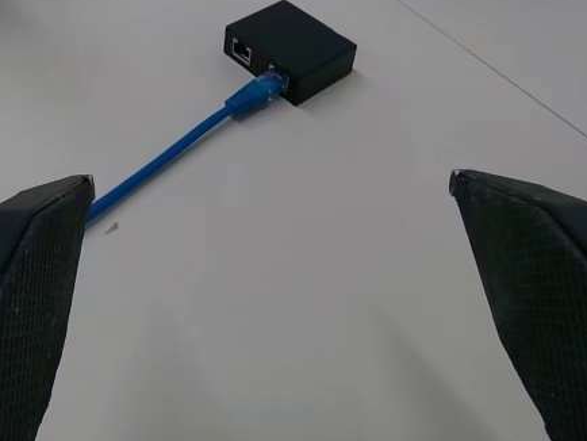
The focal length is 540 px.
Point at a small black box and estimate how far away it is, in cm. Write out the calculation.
Pixel: (279, 39)
Edge pixels: (248, 17), (334, 82)
Span in pixels = sqrt((334 - 248)**2 + (82 - 17)**2) = 108 px
Physical span ~ 5.6 cm
Distance from the camera = focal length * physical span / span in pixels = 540 * 5.6 / 108 = 28.0 cm
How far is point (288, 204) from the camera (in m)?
0.220
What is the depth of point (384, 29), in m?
0.311
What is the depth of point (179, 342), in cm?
16.7
